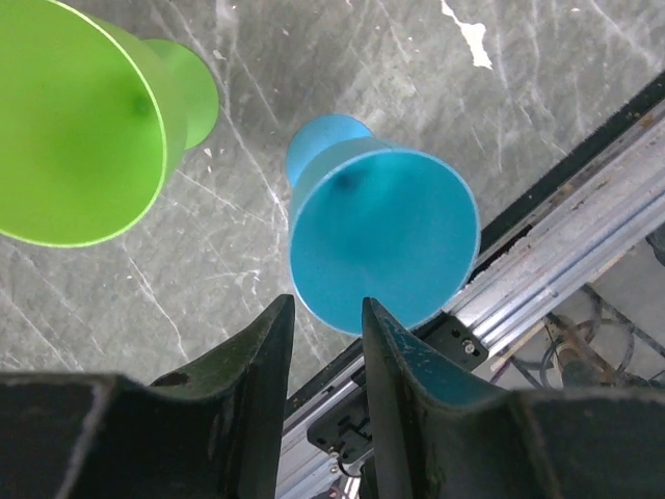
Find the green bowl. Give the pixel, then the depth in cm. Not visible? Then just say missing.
(73, 136), 20.0 cm
